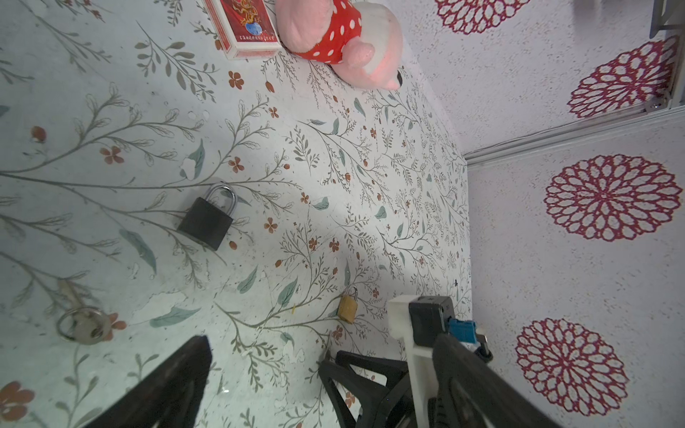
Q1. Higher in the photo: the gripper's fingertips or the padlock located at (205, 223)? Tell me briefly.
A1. In the photo, the padlock located at (205, 223) appears higher than the gripper's fingertips.

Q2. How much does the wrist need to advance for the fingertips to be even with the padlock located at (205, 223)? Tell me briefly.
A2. Something like 10.2 centimeters.

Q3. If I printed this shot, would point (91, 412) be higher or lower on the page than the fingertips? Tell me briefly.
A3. In the shot, point (91, 412) appears lower than the fingertips.

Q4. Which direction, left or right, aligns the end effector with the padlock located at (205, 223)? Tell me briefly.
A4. left

